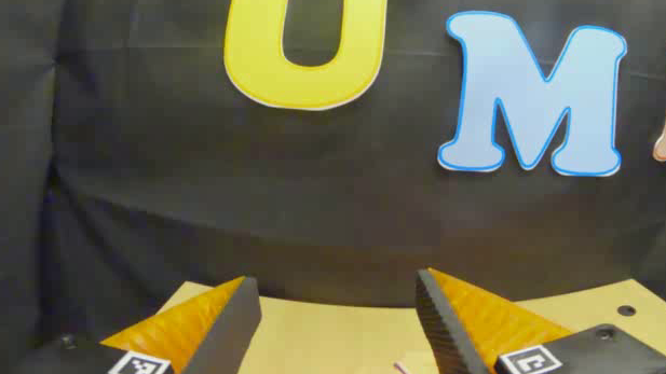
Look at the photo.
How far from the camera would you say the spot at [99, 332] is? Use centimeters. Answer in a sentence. The distance between the lens and the spot at [99, 332] is 78.7 cm.
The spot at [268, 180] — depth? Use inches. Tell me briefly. The depth of the spot at [268, 180] is 26.9 in.
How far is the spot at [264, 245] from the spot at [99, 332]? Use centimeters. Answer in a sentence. The actual distance between the spot at [264, 245] and the spot at [99, 332] is close to 68.5 cm.
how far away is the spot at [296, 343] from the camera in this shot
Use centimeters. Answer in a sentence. The z-distance from the camera to the spot at [296, 343] is 61.0 cm.
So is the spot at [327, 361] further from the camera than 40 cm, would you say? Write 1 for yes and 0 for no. 1
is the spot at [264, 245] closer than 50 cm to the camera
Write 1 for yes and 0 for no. 0
